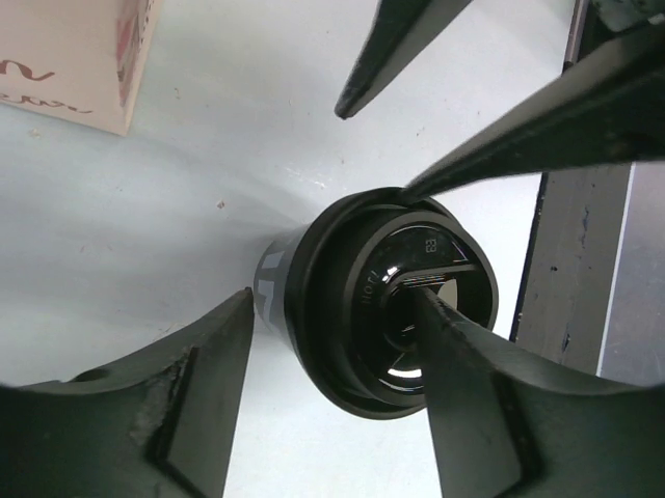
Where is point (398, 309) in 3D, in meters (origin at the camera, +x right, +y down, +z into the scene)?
(0.022, 0.020, 0.141)

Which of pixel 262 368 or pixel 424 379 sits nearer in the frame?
pixel 424 379

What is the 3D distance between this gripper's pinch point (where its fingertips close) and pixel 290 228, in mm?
95

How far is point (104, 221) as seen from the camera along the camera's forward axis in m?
0.19

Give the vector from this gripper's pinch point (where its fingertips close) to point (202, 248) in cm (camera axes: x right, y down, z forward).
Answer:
(-6.8, -2.0, 6.3)

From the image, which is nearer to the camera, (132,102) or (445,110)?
(132,102)

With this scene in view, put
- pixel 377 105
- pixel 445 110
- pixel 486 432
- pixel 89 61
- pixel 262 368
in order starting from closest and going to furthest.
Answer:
pixel 486 432
pixel 89 61
pixel 262 368
pixel 377 105
pixel 445 110

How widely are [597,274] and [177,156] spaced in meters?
0.38

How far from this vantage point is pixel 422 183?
134 millimetres

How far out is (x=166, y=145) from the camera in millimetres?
204

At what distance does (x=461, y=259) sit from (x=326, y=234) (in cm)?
5.5

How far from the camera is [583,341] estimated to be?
0.37m

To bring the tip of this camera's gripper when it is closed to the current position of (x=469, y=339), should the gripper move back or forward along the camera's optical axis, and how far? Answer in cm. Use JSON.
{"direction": "back", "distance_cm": 5.4}

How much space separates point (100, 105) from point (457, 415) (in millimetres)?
166

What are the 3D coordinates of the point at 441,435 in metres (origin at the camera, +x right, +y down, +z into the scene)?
(0.029, 0.051, 0.112)

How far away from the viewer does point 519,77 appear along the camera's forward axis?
12.98 inches

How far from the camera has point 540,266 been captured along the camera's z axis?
1.120ft

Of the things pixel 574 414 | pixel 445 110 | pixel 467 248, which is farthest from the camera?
pixel 445 110

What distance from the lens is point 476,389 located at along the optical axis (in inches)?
3.29

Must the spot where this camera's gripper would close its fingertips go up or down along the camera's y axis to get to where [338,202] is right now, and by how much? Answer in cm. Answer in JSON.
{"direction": "up", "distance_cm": 3.6}

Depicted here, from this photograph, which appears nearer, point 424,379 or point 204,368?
point 204,368

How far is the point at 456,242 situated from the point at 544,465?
10.0 centimetres

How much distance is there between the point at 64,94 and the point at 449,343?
0.527 ft

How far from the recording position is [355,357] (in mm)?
132

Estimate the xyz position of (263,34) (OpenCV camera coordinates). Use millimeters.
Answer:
(-41, -123, 227)

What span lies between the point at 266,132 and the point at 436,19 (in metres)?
0.13

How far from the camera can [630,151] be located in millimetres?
83
